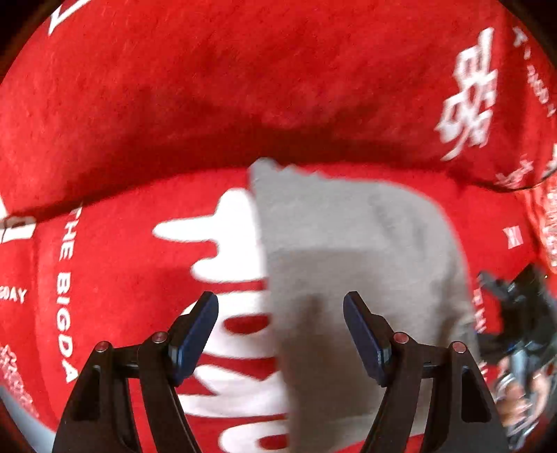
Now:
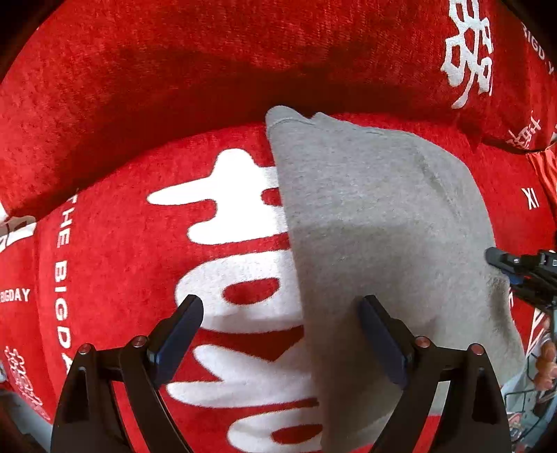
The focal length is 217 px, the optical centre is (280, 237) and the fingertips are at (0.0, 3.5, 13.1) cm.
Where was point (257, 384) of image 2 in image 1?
[247, 399]
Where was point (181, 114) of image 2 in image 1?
[190, 154]
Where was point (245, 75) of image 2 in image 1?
[257, 128]
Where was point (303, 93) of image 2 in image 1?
[307, 149]
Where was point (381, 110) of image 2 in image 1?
[375, 162]
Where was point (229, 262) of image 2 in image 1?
[229, 297]
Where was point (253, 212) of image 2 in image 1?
[250, 255]
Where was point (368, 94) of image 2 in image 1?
[366, 150]
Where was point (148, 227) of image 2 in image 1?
[154, 256]
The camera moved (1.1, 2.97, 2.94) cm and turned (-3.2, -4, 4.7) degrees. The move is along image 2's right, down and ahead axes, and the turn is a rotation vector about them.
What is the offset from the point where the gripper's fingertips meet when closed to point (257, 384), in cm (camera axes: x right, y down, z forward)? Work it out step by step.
Same point in image 1: (247, 399)
Lens distortion: too large to triangulate
Depth by eye: about 14.4 cm
Right of the camera: about -1.8 cm
Down from the camera: about 11.8 cm
From the fingertips = (right, down, depth) - fingertips = (-1.8, 11.8, 14.4) - (0.0, 3.5, 13.1) = (-1.8, 8.3, 1.3) cm
Between the fingers? no
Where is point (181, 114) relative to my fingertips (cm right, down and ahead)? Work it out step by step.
Same point in image 1: (190, 154)
Lens distortion: too large to triangulate
Depth by eye: about 16.9 cm
Right of the camera: about -9.6 cm
Down from the camera: about -11.9 cm
From the fingertips = (right, down, depth) - fingertips = (-9.6, -11.9, 16.9) - (0.0, 3.5, 13.1) = (-9.6, -15.4, 3.8) cm
Between the fingers? no
